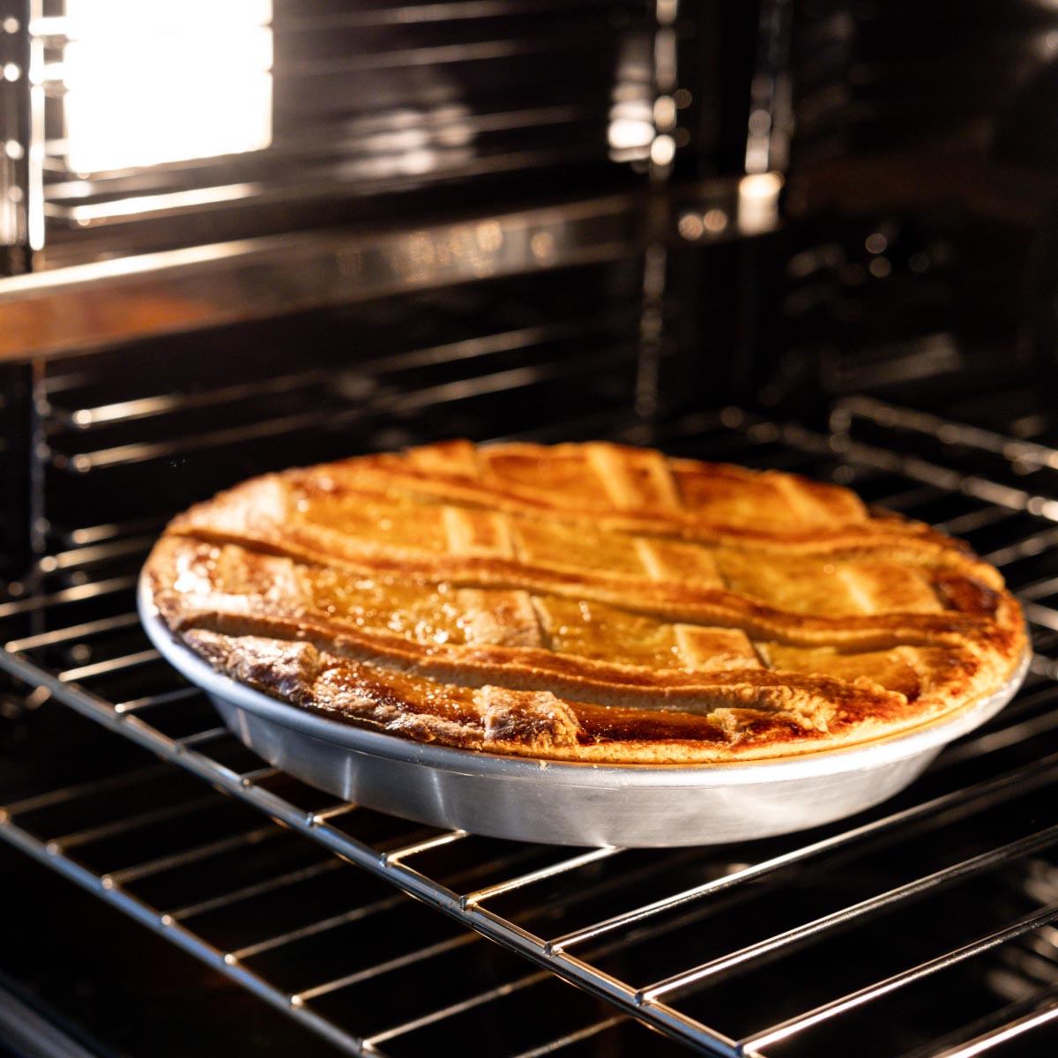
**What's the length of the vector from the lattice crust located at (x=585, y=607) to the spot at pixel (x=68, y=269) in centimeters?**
18.6

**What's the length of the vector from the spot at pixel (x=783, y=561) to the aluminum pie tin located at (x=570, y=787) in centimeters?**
16.3

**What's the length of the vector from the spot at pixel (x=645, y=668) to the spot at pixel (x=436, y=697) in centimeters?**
6.2

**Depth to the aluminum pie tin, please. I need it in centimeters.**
59.9

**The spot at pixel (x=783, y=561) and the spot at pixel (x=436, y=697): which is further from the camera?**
spot at pixel (x=783, y=561)

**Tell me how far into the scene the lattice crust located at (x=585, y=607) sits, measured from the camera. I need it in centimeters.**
69.4

